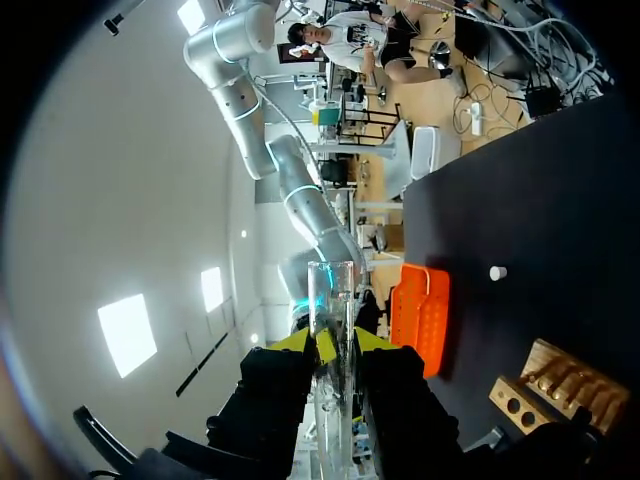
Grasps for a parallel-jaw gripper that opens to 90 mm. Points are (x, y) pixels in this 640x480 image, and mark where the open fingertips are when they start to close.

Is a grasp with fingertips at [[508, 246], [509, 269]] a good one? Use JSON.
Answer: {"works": false, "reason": "finger_hits_object"}

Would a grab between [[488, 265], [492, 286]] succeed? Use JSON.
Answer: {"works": false, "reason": "misses"}

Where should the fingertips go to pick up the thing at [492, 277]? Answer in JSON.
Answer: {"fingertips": [[500, 259], [502, 285]]}

